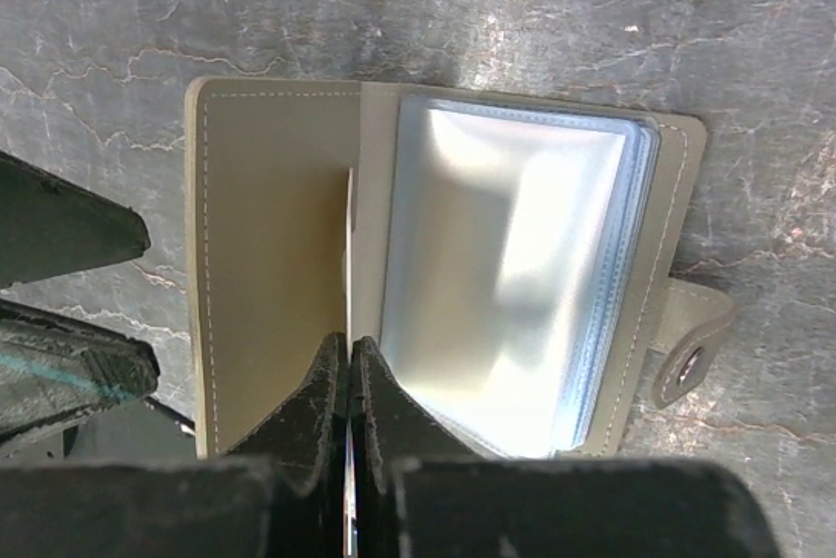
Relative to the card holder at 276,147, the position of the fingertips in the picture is lower.
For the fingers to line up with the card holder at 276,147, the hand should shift 1.5 cm to the left.
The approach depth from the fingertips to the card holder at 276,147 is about 2.3 cm.
